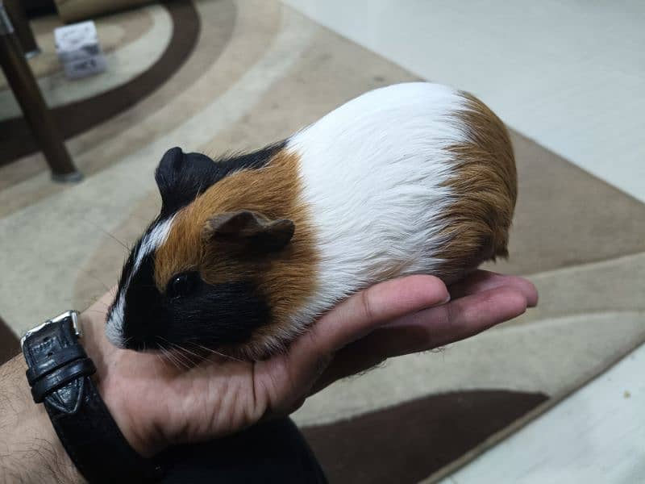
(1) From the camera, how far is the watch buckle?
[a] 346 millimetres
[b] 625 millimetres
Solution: a
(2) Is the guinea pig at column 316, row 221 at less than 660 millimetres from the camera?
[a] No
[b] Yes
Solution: b
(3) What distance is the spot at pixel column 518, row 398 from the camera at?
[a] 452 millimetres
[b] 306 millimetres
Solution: a
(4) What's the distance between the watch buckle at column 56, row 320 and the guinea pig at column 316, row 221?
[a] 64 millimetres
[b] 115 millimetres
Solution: b
